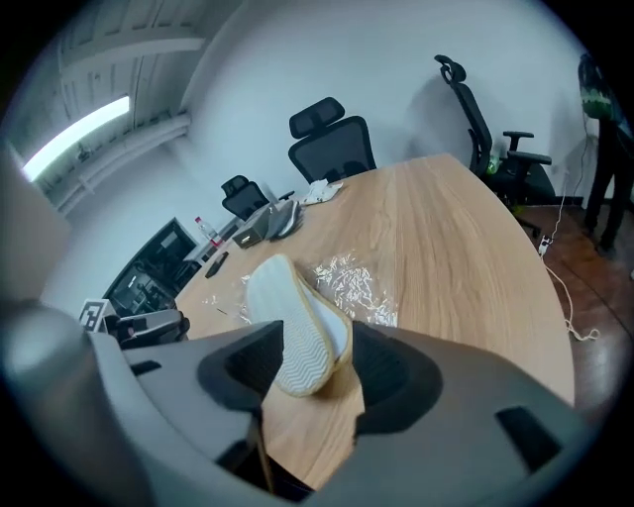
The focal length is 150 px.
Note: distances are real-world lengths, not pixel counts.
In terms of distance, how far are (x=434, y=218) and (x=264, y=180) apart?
6.542 ft

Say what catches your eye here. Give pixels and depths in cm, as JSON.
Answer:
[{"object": "bag", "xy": [352, 283], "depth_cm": 21.4}, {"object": "slipper", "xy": [287, 321], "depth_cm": 17.6}]

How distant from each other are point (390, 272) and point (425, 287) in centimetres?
5.1

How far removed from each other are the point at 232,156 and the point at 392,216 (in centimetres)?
224.5

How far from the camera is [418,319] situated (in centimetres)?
13.3

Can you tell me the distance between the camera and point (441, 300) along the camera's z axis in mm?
133

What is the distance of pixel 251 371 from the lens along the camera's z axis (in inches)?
2.33

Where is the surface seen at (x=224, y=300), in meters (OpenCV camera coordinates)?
(-0.251, 0.133, 0.361)

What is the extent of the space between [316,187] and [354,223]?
30.7cm

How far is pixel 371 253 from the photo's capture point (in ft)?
0.78

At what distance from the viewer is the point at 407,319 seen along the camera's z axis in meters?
0.14

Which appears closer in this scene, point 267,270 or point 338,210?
point 267,270

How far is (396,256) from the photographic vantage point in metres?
0.21

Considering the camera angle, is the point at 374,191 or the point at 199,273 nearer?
the point at 374,191

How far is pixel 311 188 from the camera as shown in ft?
1.90

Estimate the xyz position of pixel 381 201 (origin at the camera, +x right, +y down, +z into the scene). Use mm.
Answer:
(162, -125, 345)

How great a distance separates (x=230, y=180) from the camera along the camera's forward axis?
1499 millimetres

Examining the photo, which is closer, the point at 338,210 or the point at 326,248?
the point at 326,248
